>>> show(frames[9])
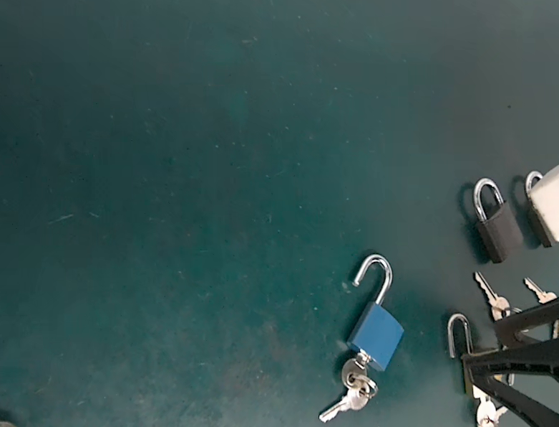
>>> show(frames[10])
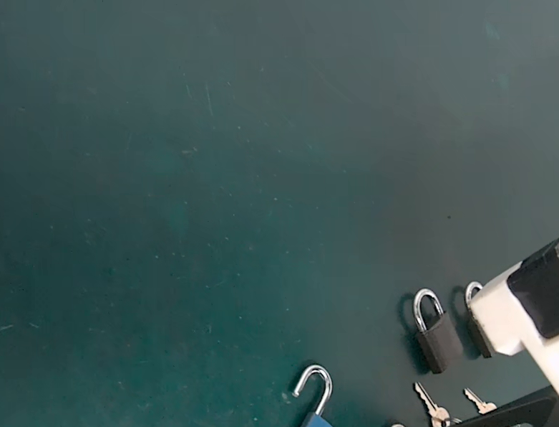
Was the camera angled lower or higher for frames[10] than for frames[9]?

higher

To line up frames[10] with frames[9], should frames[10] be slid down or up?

up

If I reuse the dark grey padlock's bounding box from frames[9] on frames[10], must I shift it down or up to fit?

down

